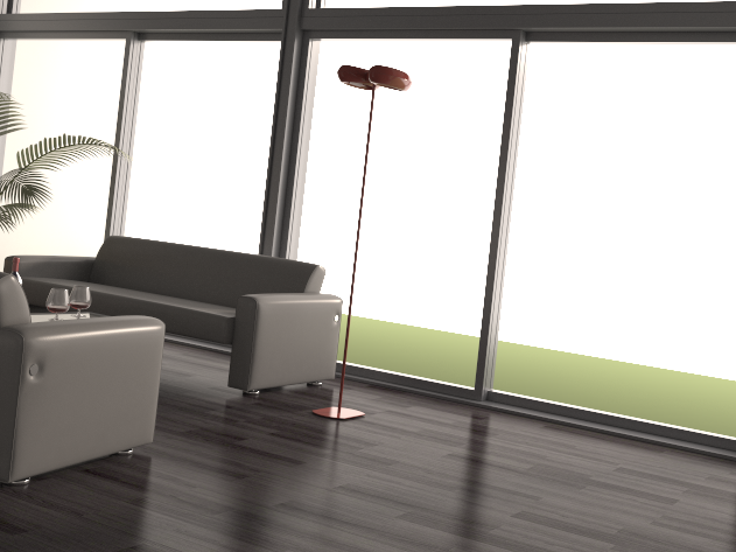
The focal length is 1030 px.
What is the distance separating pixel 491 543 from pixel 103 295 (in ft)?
11.1

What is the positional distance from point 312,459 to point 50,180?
19.2 feet

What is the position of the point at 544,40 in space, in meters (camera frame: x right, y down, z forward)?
(1.04, -1.39, 5.99)

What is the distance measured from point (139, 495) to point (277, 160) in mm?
3602

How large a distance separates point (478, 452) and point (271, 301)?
58.8 inches

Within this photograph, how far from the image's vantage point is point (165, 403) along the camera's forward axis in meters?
5.23

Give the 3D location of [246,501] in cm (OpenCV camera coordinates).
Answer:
(-42, 78, 368)

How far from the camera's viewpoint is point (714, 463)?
512cm

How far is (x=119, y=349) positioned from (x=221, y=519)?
33.3 inches

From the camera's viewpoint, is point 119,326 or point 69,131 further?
point 69,131

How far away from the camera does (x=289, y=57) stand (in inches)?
269

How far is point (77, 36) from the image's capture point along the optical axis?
26.4ft

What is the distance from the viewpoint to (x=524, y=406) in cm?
605

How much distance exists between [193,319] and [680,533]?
2927 millimetres

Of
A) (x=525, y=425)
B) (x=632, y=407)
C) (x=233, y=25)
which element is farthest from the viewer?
(x=233, y=25)

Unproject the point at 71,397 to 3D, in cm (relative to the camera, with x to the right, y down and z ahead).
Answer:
(-104, 43, 371)

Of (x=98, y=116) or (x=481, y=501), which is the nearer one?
(x=481, y=501)

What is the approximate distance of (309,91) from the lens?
272 inches

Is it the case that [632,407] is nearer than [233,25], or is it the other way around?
[632,407]

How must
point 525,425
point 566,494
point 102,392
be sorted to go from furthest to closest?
point 525,425, point 566,494, point 102,392

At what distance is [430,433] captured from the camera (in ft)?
16.9

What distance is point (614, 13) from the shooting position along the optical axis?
563 centimetres

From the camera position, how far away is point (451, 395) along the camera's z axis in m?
6.22
